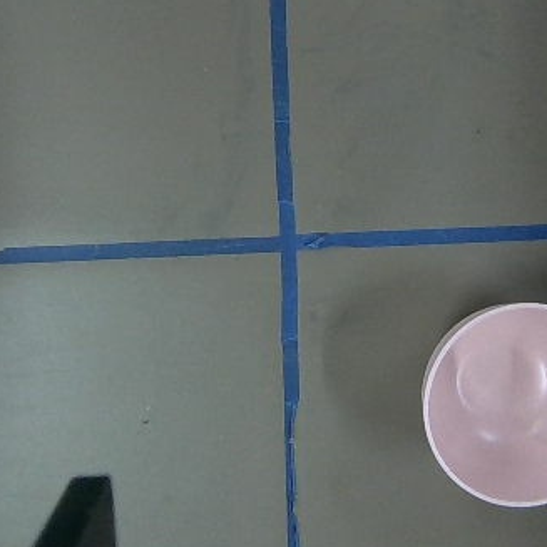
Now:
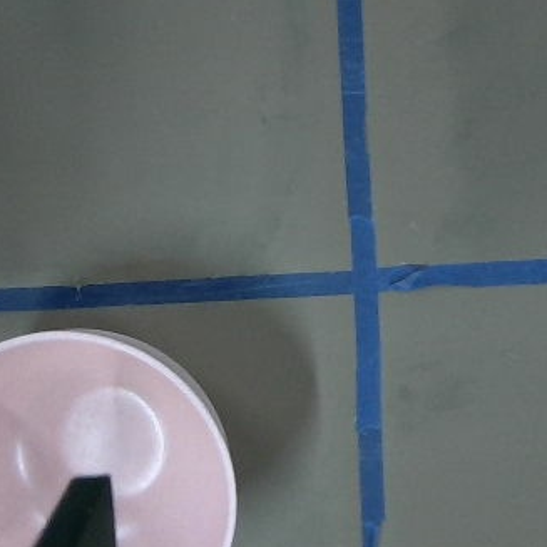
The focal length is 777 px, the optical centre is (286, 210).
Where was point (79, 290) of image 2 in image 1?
[96, 247]
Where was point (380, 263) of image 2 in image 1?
[298, 231]
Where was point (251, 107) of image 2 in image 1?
[215, 128]
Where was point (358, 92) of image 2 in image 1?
[285, 121]
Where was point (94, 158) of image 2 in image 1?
[109, 159]
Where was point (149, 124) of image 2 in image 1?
[147, 138]
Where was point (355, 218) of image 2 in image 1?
[282, 201]
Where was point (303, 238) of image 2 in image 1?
[248, 214]
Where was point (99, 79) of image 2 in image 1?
[114, 107]
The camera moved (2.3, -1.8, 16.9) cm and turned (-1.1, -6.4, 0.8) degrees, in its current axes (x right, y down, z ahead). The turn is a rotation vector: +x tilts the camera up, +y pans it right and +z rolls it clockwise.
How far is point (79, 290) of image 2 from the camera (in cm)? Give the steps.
In image 1: (96, 247)
Lens distortion: small
Corrected for the turn = (96, 247) rotated by (1.1, 6.4, -0.8) degrees = (186, 233)
Disparity in x = 186 - 79 = 107 px
Pixels from centre = 186 - 286 = -100 px
Depth = (focal length * move right - pixels from centre * move ahead) / disparity = (777 * 2.3 - (-100) * 16.9) / 107 = (1787.1 - (-1690)) / 107 = 3477.1 / 107 = 32.5 cm
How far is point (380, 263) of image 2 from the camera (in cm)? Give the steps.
In image 1: (298, 231)
Lens distortion: small
Corrected for the turn = (298, 231) rotated by (1.1, 6.4, -0.8) degrees = (385, 215)
Disparity in y = 215 - 263 = -48 px
Pixels from centre = 215 - 210 = 5 px
Depth = (focal length * move down - pixels from centre * move ahead) / disparity = (777 * (-1.8) - 5 * 16.9) / (-48) = (-1398.6 - 84.5) / (-48) = -1483.1 / (-48) = 30.9 cm
